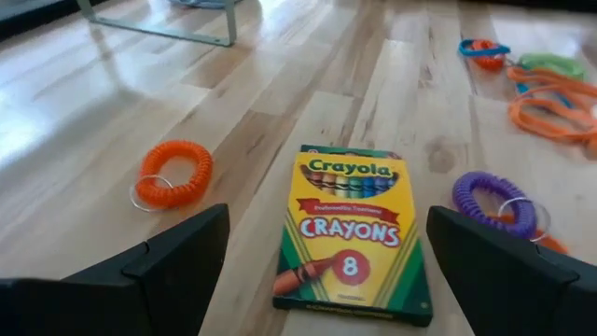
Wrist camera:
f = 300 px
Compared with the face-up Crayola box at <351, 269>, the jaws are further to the left in the image.
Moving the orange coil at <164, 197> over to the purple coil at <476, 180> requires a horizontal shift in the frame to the right.
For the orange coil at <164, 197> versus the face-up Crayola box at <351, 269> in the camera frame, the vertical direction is up.
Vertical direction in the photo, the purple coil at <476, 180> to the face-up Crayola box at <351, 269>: down.
